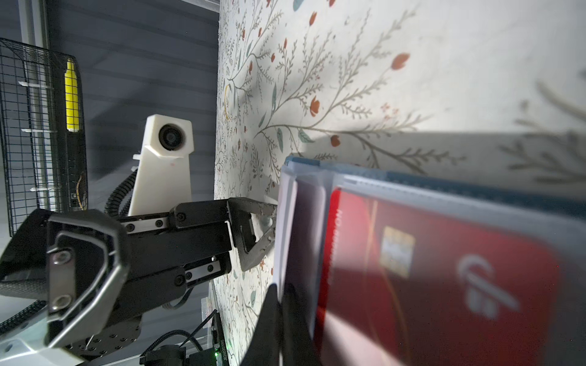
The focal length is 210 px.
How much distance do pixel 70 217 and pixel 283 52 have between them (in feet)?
0.592

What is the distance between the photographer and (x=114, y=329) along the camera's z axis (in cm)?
21.0

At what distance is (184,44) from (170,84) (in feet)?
0.354

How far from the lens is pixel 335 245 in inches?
3.81

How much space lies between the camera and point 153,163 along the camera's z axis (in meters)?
0.174

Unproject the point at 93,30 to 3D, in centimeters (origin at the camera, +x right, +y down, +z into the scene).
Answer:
(-44.0, -32.5, 47.8)

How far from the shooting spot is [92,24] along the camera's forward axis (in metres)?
0.475

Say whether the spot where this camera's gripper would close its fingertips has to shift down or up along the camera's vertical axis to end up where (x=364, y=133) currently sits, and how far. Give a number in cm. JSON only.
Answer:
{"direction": "up", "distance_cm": 7.0}

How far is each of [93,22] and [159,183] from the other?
563 mm

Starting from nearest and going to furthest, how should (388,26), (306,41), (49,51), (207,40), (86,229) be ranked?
1. (388,26)
2. (86,229)
3. (306,41)
4. (49,51)
5. (207,40)

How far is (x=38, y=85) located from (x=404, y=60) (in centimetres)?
69.0

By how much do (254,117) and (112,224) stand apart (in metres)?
0.188

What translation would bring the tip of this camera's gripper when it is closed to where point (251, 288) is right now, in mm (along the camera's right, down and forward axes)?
(-37, 78, 162)

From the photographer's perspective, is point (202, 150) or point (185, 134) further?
point (202, 150)

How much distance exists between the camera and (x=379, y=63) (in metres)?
0.088

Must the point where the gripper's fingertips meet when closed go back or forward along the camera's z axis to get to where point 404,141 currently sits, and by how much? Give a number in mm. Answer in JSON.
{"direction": "back", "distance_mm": 17}

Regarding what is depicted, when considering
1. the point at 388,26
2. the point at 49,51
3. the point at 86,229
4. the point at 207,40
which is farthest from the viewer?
the point at 207,40

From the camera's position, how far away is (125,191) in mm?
188

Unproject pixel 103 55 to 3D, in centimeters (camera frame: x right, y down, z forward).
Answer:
(-43.0, -27.7, 49.2)

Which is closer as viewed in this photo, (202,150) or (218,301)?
(218,301)

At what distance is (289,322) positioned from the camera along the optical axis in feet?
0.232

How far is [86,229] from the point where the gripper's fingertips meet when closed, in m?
0.104

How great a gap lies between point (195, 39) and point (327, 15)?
1.911 ft

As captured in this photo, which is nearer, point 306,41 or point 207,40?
point 306,41

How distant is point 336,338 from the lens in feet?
0.305

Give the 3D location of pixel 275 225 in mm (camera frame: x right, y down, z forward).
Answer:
(-6, 34, 159)

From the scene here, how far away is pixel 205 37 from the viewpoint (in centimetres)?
57.4
